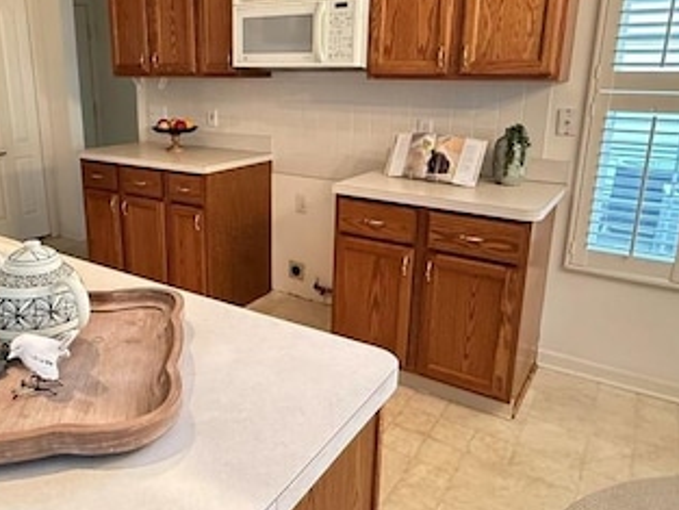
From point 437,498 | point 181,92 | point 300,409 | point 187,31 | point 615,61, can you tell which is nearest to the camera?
point 300,409

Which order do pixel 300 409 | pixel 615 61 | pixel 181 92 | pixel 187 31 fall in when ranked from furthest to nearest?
pixel 181 92, pixel 187 31, pixel 615 61, pixel 300 409

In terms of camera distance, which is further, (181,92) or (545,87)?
(181,92)

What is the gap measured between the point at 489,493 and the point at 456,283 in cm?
76

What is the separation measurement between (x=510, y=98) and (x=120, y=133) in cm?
400

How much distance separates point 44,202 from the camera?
4.18 meters

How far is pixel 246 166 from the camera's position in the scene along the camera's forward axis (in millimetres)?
3012

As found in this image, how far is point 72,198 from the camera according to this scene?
422 centimetres

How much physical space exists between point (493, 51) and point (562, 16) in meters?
0.26

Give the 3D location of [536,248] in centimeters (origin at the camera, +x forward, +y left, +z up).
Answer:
(224, -76, 4)

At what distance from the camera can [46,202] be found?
13.8 feet

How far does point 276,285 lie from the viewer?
346cm

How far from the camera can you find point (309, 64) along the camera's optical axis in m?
2.48

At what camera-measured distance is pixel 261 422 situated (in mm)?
742

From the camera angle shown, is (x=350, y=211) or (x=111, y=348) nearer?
(x=111, y=348)

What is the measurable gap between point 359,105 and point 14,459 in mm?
2518

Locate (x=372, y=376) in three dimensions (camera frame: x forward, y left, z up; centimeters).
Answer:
(87, -4, -18)

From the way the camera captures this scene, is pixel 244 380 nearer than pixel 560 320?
Yes

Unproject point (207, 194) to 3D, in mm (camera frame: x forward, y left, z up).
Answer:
(2771, 714, 330)

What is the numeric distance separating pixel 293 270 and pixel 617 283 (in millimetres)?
1709

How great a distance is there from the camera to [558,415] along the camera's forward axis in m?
2.43

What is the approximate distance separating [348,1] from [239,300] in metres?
1.73

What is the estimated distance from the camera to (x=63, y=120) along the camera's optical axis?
13.1ft
